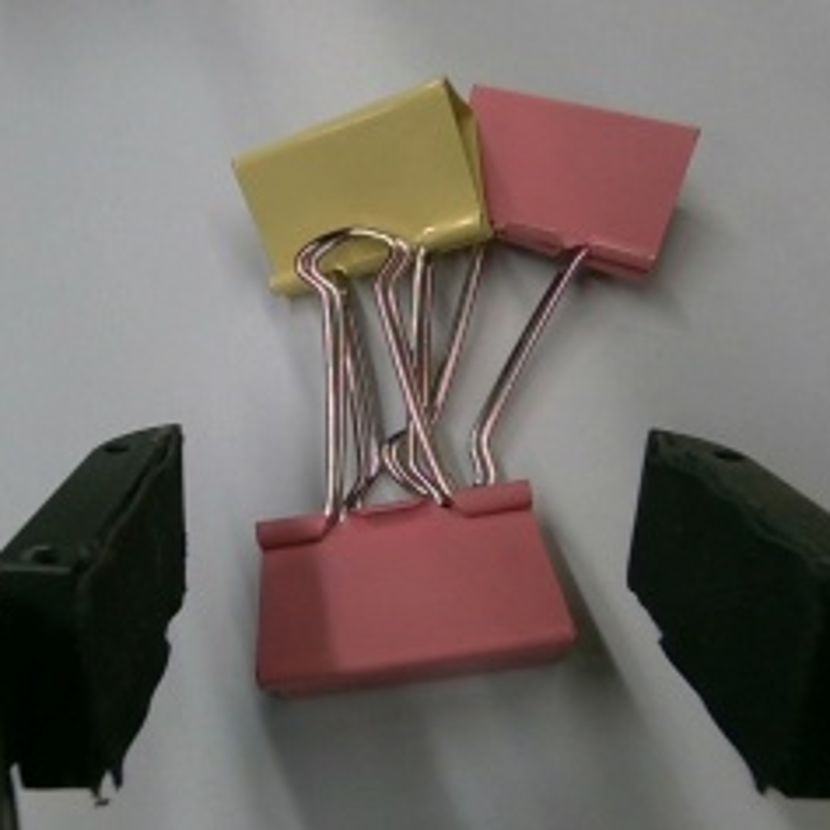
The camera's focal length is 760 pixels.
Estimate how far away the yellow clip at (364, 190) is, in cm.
13.7
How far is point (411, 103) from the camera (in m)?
0.127
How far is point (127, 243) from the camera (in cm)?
16.5
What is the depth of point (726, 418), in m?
0.127
